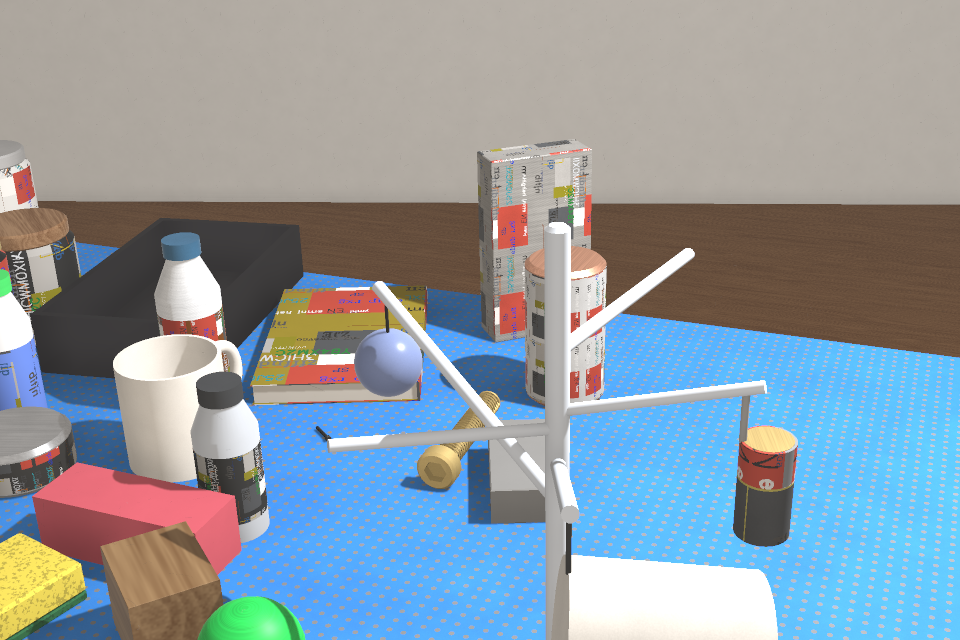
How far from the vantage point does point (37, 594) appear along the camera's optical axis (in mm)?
746

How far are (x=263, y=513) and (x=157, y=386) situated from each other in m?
0.12

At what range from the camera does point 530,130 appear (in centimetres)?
373.5

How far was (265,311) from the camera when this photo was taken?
1.18m

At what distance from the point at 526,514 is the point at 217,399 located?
22.7 centimetres

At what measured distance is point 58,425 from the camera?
3.019 feet

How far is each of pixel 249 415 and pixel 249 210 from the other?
122.17 inches

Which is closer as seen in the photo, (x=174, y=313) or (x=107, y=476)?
(x=107, y=476)

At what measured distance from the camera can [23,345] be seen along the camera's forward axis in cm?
94.7

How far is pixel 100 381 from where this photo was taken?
1.06 m

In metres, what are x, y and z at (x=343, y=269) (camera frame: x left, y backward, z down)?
(0.379, -3.356, -0.140)

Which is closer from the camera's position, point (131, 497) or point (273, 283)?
point (131, 497)

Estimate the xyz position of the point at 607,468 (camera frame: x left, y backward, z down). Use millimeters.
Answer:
(-96, -910, 112)

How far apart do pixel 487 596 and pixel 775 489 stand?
0.917 feet

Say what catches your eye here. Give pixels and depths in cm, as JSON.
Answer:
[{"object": "book", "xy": [328, 345], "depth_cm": 107.5}, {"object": "box", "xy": [521, 217], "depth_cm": 107.4}]

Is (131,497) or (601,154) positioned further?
(601,154)

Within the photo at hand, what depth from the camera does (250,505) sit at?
826mm

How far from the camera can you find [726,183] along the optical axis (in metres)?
3.75
